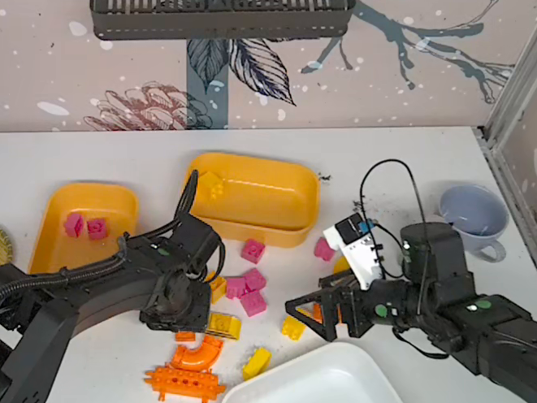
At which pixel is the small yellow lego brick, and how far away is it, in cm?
(257, 363), 89.2 cm
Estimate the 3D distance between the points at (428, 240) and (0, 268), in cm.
46.3
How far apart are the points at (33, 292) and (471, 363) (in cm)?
45.2
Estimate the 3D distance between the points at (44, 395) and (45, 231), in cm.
51.2
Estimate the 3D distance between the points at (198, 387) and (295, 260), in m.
0.295
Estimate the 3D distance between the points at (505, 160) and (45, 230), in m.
0.972
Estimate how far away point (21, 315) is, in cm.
55.5
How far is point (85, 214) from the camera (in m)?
1.110
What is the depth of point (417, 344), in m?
0.738
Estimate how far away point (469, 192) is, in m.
1.051
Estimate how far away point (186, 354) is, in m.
0.918
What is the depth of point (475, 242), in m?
0.996
